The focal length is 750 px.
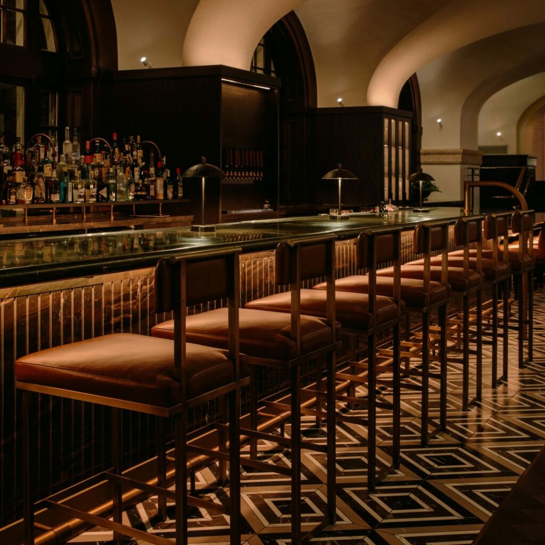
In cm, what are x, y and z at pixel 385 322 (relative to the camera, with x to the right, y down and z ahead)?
(52, 23, 347)

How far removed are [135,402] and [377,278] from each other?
2.31 metres

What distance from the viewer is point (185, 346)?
2.27 meters

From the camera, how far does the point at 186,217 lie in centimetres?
682

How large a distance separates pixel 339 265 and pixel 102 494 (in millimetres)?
2645

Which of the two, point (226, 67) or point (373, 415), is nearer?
point (373, 415)

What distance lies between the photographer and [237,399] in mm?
2523

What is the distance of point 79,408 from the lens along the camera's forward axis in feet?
10.2

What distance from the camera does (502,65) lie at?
12.8 m

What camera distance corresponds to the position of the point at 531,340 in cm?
605

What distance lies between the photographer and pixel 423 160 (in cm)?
1334

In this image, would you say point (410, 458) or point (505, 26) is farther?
point (505, 26)

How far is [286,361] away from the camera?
2760mm

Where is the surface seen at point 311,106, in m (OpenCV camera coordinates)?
(0.52, -2.24, 10.18)

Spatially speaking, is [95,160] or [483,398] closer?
[483,398]

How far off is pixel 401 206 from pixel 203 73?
15.4 ft

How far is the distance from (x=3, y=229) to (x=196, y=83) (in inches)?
109

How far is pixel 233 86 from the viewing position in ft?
23.9

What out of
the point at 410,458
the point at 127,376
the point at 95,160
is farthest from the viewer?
the point at 95,160

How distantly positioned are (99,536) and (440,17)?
8.45 m

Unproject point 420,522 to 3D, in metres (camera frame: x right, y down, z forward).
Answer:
(0.62, 1.05, 3.17)

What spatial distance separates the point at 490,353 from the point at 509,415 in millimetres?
1733

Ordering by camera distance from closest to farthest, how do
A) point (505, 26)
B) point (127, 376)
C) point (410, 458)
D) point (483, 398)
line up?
1. point (127, 376)
2. point (410, 458)
3. point (483, 398)
4. point (505, 26)
